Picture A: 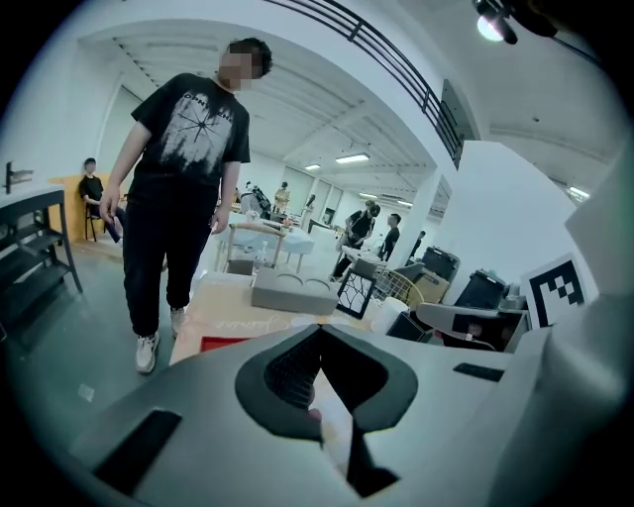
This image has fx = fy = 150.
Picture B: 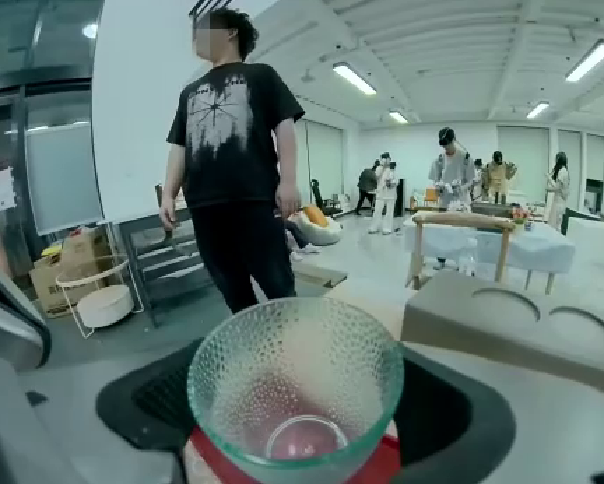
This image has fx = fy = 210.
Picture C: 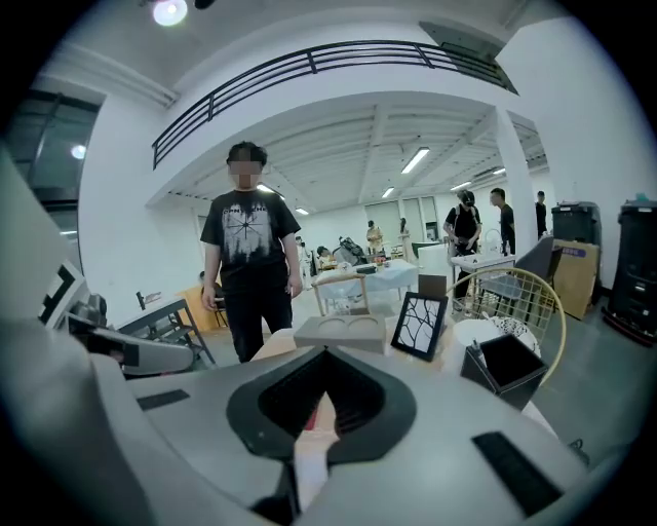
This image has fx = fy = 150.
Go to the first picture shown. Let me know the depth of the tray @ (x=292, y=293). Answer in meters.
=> 0.38 meters
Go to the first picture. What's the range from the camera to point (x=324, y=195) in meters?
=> 5.10 meters
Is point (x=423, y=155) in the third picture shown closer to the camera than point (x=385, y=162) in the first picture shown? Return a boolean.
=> True
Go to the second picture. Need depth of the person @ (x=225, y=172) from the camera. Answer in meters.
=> 0.69 meters
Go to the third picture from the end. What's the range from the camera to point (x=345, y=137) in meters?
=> 2.62 meters
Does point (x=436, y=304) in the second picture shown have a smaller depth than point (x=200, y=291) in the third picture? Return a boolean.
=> True
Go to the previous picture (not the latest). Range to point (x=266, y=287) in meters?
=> 0.84 meters
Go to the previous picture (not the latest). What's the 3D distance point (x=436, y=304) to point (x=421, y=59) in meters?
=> 3.55 meters
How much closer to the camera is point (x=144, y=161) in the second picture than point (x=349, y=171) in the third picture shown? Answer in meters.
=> 1.17 meters
